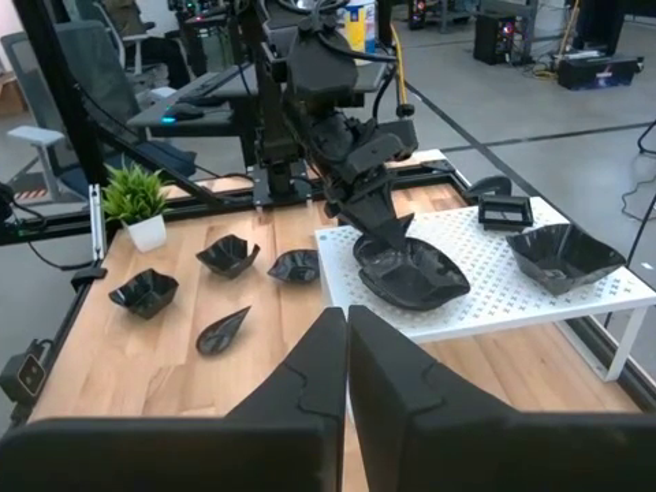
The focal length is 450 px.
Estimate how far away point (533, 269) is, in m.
0.457
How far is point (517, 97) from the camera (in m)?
3.851
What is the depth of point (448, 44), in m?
5.714
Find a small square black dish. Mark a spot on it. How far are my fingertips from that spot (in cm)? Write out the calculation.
Where the fingertips would meet: pixel (347, 324), depth: about 10.9 cm
Small square black dish: pixel (562, 257), depth: about 48.1 cm
Forward = object depth - fingertip depth = 48.1 - 10.9 = 37.2 cm
Right of the fingertips: about 27.1 cm
Down from the fingertips: about -0.9 cm
Straight-line distance = sqrt(forward^2 + right^2 + down^2) = sqrt(37.2^2 + 27.1^2 + (-0.9)^2) = 46.0 cm
